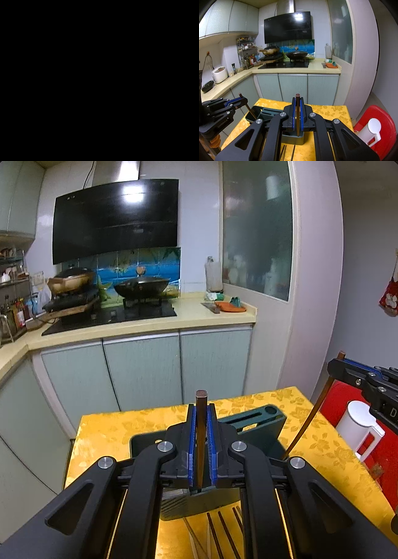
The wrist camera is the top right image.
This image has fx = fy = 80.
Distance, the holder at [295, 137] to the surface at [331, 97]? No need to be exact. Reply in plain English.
About 0.89 m apart.
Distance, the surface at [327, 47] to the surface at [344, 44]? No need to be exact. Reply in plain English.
About 0.46 m apart.
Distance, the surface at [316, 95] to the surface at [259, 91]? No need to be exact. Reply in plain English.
About 0.88 m apart.
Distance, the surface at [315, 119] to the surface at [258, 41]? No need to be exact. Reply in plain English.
About 1.73 m apart.
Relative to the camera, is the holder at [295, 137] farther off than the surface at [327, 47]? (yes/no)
no
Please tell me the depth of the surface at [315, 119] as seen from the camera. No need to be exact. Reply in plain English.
Depth: 0.07 m.
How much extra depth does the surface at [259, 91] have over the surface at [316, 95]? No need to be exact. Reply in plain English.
The gap is 0.16 m.
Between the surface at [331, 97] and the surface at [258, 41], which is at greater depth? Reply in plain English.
The surface at [258, 41] is the farther one.
